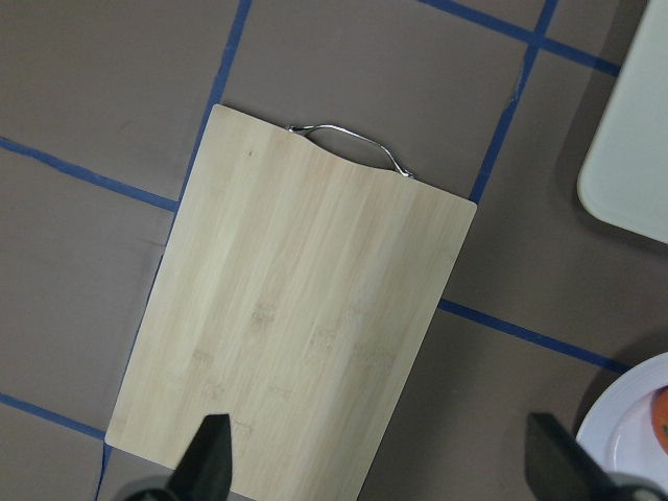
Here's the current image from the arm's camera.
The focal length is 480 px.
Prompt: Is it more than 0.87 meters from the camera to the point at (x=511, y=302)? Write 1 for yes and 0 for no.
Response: 0

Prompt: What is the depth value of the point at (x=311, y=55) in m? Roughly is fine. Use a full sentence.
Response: From where the picture was taken, the point at (x=311, y=55) is about 0.41 meters away.

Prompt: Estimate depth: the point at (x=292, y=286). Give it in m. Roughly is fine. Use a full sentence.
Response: From the lens, the point at (x=292, y=286) is about 0.44 meters away.

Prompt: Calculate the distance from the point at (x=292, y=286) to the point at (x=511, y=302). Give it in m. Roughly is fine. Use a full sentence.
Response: Going straight from the point at (x=292, y=286) to the point at (x=511, y=302) covers 0.20 meters.

